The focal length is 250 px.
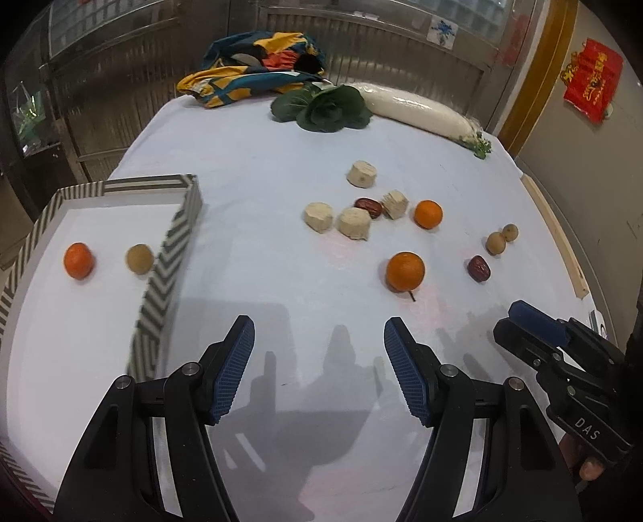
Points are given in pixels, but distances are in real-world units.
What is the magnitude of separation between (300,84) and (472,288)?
474mm

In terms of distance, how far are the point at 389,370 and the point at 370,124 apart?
39.9 cm

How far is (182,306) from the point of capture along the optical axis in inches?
6.61

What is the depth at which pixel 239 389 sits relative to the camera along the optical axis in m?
0.143

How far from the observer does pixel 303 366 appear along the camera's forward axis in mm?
158

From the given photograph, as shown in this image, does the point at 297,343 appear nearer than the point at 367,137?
Yes

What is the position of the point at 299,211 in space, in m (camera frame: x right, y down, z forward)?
(-0.018, -0.051, 0.239)

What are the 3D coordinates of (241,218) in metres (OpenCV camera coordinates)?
(-0.072, -0.042, 0.225)

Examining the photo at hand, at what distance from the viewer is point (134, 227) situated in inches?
7.82

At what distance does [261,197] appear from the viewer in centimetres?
24.4

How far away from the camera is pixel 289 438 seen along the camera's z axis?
12.9 centimetres

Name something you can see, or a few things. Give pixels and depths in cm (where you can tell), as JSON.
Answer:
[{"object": "long white radish", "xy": [418, 112], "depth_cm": 39.3}, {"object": "striped-rim tray", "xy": [171, 240], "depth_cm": 16.3}, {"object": "green leafy vegetable", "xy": [330, 108], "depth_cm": 35.6}, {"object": "wooden strip", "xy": [557, 235]}, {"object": "small tan fruit", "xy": [139, 259], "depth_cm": 16.0}]

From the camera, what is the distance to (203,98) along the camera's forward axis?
0.356m

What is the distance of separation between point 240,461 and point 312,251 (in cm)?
17.5

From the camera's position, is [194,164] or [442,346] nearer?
[442,346]

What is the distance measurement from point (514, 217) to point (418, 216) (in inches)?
9.09

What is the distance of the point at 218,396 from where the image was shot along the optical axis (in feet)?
0.225

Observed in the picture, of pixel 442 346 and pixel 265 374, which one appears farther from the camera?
pixel 442 346
